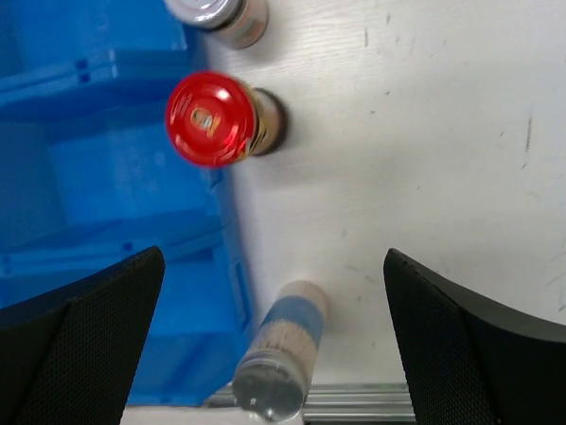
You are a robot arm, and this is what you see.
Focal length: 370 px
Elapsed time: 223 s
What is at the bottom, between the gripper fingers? A small grey-capped bottle
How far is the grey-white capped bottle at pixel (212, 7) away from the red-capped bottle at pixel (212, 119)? 9.5 cm
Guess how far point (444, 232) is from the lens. 36.6 cm
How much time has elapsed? 223 s
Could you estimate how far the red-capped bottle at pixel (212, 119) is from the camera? 25.5 cm
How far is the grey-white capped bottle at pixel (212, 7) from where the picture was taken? 27.9 cm
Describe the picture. A robot gripper's two dark fingers are above a pale surface with blue bins on the left and three small capped bottles, one with a shiny red top.
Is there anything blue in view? Yes, there are blue containers on the left.
